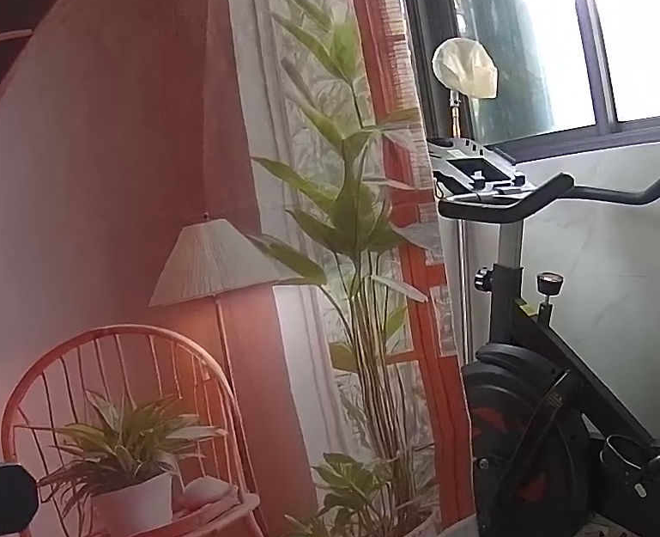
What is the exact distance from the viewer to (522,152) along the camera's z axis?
1642 mm

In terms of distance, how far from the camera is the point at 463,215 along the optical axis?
3.666 feet

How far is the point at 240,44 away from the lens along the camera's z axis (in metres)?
1.095

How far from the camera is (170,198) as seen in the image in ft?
3.339

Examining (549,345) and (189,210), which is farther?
(549,345)

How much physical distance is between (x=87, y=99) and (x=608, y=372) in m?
1.264

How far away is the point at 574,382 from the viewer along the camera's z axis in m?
1.191

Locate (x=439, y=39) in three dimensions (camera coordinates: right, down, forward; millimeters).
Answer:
(308, -709, 1860)

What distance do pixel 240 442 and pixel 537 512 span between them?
2.291 ft

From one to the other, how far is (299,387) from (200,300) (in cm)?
24.1

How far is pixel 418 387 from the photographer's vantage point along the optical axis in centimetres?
125.5

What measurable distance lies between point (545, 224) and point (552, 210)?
0.040 m

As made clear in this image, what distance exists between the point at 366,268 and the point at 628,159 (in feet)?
2.134

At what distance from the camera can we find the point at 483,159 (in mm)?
1402

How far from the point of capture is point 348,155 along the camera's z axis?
1204 mm

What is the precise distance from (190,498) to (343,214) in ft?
1.876

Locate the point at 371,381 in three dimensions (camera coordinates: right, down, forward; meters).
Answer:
(0.077, 0.213, 1.205)

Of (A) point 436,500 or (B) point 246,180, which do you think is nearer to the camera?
(B) point 246,180

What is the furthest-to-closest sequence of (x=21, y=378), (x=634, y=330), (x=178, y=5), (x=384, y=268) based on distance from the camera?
(x=634, y=330) > (x=384, y=268) > (x=178, y=5) > (x=21, y=378)

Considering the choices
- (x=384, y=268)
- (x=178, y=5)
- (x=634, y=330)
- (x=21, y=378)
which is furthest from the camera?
(x=634, y=330)

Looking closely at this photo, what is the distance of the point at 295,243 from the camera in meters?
1.140

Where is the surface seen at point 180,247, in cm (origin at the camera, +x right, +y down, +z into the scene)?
(-24.1, -4.0, 102.3)

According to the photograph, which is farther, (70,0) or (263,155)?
(263,155)
